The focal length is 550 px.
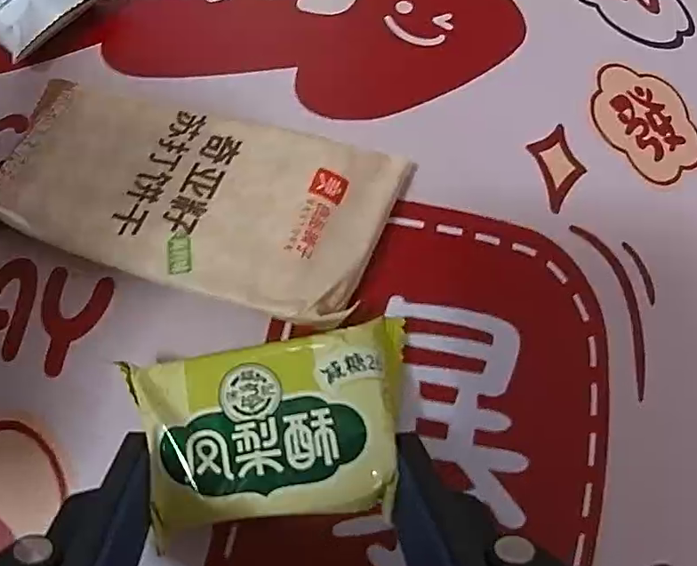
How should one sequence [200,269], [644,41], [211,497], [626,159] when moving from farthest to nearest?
[644,41] > [626,159] > [200,269] > [211,497]

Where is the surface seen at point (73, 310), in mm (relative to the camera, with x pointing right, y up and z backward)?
(-78, -8, -142)

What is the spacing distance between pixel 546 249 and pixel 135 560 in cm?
13.3

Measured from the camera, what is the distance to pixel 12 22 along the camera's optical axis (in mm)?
172

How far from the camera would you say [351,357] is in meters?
0.119

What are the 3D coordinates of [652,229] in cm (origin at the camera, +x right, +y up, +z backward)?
(10.0, 1.8, -15.7)

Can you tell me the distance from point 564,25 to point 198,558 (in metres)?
0.228

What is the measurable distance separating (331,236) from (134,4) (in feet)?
0.483

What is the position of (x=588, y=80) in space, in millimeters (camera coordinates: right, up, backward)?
(93, 76, -182)

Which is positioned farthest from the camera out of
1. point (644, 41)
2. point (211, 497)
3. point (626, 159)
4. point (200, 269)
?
point (644, 41)

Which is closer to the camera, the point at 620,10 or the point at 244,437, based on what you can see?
the point at 244,437

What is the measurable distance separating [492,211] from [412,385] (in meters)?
0.058

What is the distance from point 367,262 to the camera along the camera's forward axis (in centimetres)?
13.9

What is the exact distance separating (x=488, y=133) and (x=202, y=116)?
3.56 inches

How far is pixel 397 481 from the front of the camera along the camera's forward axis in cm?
10.8

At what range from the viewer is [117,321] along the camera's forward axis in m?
0.141

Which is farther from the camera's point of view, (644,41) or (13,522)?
(644,41)

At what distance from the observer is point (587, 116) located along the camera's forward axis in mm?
174

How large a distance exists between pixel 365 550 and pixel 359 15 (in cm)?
18.1

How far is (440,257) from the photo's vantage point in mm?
151

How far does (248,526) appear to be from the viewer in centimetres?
12.1

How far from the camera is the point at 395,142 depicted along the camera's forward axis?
0.544 feet

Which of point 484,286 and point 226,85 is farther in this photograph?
point 226,85
